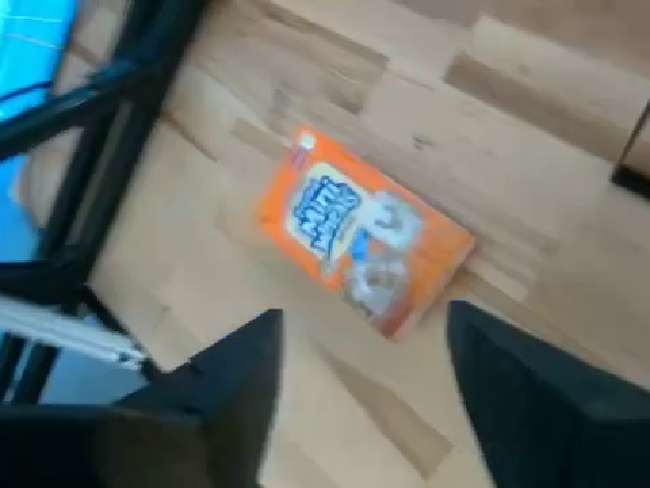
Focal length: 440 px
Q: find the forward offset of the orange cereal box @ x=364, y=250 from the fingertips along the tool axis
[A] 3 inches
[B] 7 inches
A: [B] 7 inches
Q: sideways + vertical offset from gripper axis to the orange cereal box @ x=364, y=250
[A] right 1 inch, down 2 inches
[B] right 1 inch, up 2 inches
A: [A] right 1 inch, down 2 inches
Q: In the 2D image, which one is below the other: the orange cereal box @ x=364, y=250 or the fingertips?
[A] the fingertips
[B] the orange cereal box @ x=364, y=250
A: [A] the fingertips
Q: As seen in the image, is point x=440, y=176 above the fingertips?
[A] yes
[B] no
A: [A] yes
